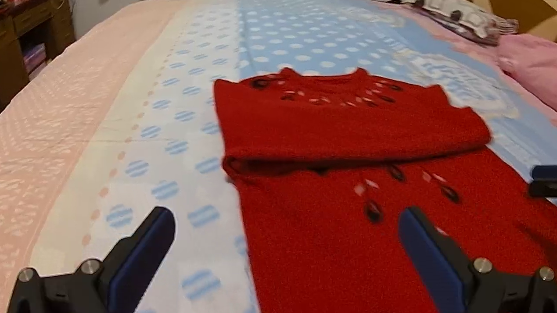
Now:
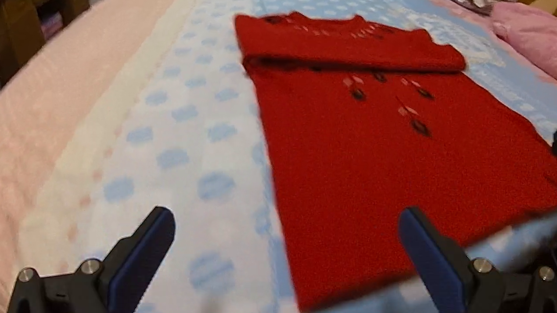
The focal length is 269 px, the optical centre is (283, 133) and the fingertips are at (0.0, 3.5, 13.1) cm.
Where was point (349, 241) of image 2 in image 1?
out of view
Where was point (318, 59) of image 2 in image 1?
[321, 157]
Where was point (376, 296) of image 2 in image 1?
out of view
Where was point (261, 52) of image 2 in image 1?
[248, 151]
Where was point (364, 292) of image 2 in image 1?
out of view
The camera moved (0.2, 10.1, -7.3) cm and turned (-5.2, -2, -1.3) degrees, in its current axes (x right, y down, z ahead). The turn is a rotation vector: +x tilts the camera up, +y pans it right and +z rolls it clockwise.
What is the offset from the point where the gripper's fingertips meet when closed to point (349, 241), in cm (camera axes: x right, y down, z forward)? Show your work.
In image 1: out of view, so can't triangulate
Depth by eye ≈ 17.1 cm
Right of the camera ≈ 4.5 cm
Down from the camera ≈ 7.5 cm
From the fingertips = (right, down, depth) - fingertips = (4.5, 7.5, 17.1) - (0.0, 3.5, 13.1) = (4.5, 4.0, 4.0) cm
Would closing now pinch that exact spot? no
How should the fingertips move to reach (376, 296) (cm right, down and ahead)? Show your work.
In image 1: out of view, so can't triangulate
Depth by eye ≈ 14.2 cm
Right of the camera ≈ 6.0 cm
Down from the camera ≈ 10.5 cm
From the fingertips = (right, down, depth) - fingertips = (6.0, 10.5, 14.2) - (0.0, 3.5, 13.1) = (6.0, 7.0, 1.1) cm
Would closing now pinch that exact spot? no
